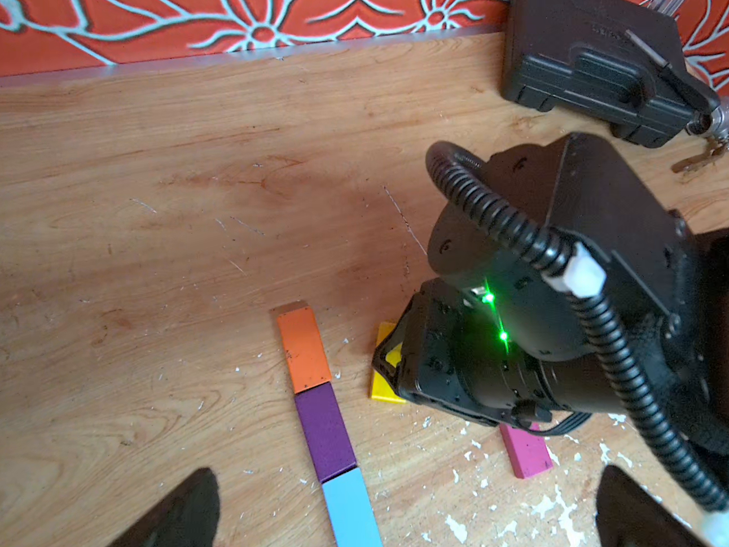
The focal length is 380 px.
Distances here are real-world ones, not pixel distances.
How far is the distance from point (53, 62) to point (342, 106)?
28.3 centimetres

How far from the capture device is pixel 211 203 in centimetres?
36.6

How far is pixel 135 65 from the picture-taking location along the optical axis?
0.425m

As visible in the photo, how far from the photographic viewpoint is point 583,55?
423mm

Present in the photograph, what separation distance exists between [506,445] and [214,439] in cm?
22.9

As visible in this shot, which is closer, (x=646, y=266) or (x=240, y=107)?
(x=646, y=266)

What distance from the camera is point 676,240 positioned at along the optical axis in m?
0.111

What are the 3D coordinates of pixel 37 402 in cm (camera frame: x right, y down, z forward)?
(-22.4, 8.4, 29.2)

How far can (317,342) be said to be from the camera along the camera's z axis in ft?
1.027

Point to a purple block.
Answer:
(325, 433)

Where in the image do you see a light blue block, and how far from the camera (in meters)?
(355, 524), 0.266 meters

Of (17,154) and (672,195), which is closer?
(17,154)

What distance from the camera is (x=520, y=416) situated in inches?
7.22

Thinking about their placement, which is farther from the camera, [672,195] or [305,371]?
[672,195]

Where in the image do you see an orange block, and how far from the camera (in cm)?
(304, 354), 30.8 cm

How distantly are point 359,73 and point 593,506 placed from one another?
1.559 feet

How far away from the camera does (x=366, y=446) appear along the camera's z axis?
299 mm

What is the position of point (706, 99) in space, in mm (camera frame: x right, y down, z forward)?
(398, -190, 396)

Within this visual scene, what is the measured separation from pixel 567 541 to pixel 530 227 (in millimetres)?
305

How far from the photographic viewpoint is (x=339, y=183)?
391 millimetres
